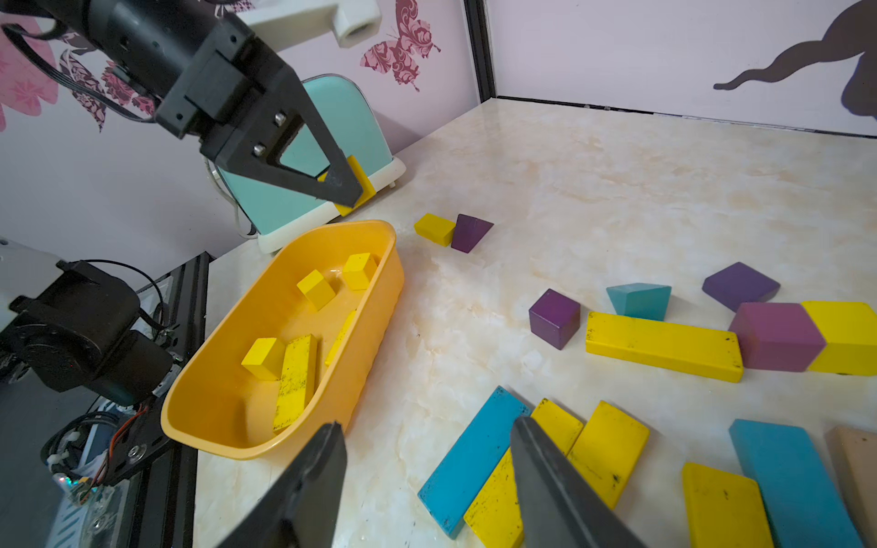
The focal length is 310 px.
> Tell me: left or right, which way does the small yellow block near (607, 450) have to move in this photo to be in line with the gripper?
Left
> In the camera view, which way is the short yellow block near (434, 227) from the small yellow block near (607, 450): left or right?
Left
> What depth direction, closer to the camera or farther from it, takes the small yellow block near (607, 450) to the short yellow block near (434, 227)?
Farther
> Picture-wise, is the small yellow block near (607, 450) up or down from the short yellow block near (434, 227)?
Down
